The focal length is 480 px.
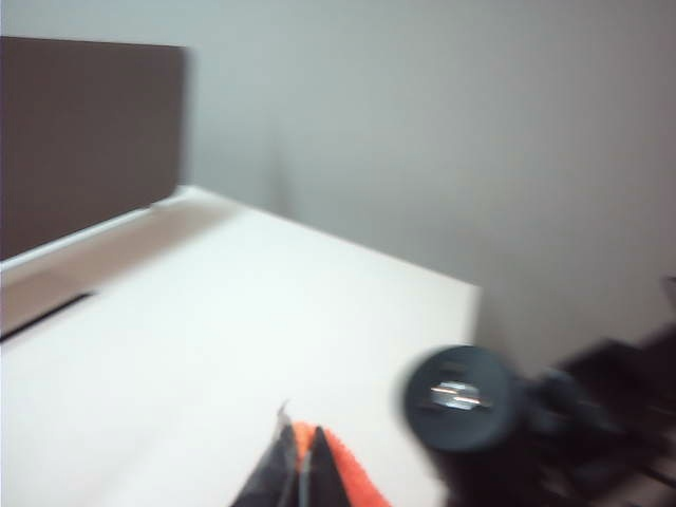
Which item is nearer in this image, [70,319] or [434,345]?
[70,319]

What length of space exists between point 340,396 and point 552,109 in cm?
77.9

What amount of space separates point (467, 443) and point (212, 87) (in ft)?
4.19

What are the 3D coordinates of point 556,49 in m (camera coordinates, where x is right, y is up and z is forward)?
(0.432, 0.425, 0.997)

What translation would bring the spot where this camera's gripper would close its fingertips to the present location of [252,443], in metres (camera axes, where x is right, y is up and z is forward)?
(-0.100, -0.181, 0.464)

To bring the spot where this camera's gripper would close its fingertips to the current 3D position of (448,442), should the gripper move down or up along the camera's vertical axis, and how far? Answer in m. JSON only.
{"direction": "down", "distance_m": 0.047}

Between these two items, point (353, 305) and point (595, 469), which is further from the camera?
point (353, 305)

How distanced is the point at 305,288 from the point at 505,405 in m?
0.69

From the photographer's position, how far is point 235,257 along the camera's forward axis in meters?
0.94

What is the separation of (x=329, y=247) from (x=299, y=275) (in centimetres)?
16.2

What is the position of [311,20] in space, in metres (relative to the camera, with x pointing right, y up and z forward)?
(-0.085, 0.557, 1.146)

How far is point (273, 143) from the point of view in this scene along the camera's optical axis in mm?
1304

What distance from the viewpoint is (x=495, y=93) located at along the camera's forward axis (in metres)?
1.06

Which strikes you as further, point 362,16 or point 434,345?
point 362,16

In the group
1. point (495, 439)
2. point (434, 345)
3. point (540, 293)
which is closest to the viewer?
point (495, 439)

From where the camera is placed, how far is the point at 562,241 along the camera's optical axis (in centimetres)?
113.8

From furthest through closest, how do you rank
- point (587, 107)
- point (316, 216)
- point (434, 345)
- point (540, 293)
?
point (316, 216) → point (540, 293) → point (587, 107) → point (434, 345)

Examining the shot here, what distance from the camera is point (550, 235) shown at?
3.746 feet

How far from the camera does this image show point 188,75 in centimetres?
95.9

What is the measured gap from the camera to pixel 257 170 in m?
1.35

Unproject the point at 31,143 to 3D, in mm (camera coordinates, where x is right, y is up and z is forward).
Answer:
(-448, 158, 683)

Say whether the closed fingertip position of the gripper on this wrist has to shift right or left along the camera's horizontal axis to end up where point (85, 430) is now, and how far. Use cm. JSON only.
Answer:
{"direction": "left", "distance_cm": 27.5}

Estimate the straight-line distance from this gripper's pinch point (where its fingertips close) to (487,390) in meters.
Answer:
0.16

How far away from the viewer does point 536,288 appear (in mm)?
1205

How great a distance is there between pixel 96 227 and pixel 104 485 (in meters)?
0.58

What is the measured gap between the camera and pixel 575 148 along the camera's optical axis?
3.453 feet

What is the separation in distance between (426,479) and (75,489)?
37.2 centimetres
